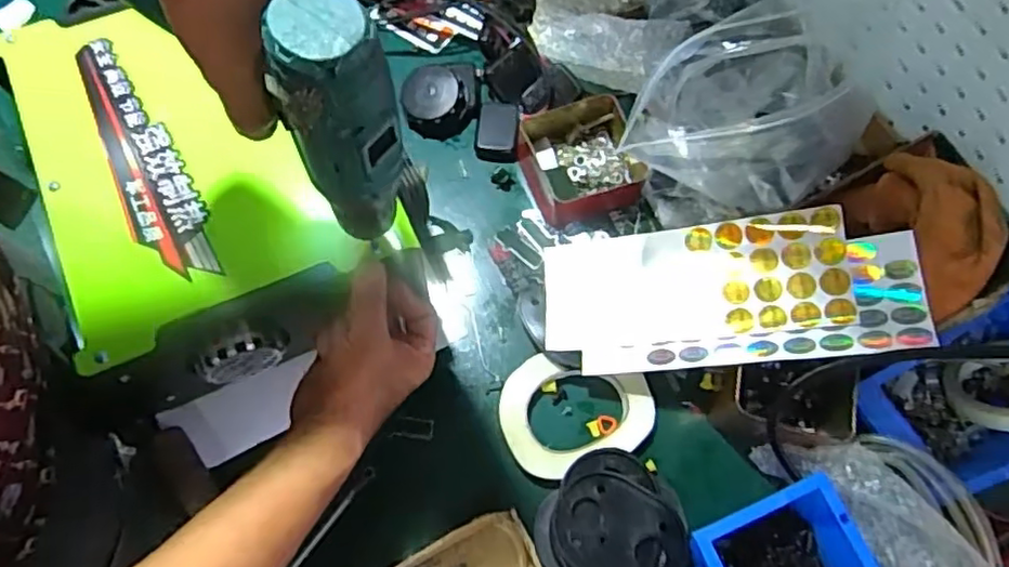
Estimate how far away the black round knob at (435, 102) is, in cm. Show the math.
Opposite edges: (400, 102), (479, 102)
Real size ≈ 8.0 cm
Size in pixels = 479 − 400 = 79 px
Focal length ≈ 680 px
Depth = focal length × real size / size in pixels = 680 × 8.0 / 79 = 68.9 cm
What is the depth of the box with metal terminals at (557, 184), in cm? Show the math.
Opposite edges: (560, 106), (601, 216)
Real size ≈ 11.3 cm
Size in pixels = √((601 − 560)² + (216 − 106)²) = 117 px
Depth = focal length × real size / size in pixels = 680 × 11.3 / 117 = 65.7 cm
